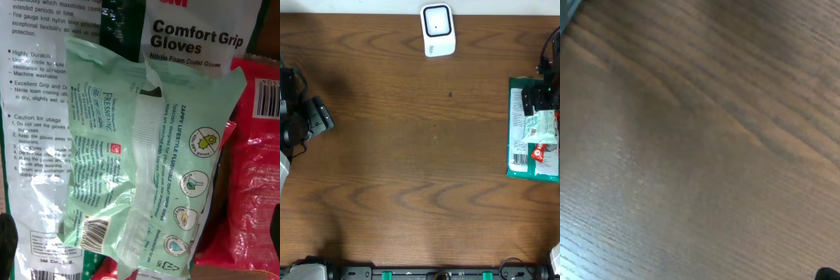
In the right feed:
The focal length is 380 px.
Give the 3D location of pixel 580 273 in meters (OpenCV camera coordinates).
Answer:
(-0.088, 0.099, 0.265)

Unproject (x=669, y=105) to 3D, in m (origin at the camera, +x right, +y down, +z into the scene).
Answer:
(-0.024, -0.026, 0.290)

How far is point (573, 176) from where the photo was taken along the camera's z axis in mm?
270

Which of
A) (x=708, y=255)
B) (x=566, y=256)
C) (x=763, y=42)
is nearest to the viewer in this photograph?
(x=566, y=256)

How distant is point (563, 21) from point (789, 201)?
8.26 inches

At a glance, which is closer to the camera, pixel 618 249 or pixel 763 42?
pixel 618 249

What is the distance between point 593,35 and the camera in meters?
0.283

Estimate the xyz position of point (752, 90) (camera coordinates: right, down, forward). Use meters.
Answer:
(0.040, -0.039, 0.305)

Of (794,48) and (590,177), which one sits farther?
(794,48)

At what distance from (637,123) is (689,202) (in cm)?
7.2

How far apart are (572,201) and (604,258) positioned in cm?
4.9

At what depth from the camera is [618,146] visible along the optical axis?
279mm

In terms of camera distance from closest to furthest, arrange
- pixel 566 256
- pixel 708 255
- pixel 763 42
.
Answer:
1. pixel 566 256
2. pixel 708 255
3. pixel 763 42

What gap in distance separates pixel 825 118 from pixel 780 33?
0.077 m

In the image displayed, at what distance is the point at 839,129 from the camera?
0.317 m

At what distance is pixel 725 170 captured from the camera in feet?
0.967

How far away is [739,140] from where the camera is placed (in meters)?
0.299

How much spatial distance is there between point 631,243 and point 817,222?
0.480 feet

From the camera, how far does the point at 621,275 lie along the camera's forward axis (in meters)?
0.272

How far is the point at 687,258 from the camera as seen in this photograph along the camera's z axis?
283mm

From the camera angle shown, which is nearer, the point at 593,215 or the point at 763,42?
the point at 593,215

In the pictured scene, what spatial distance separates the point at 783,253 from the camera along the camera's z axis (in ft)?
0.979
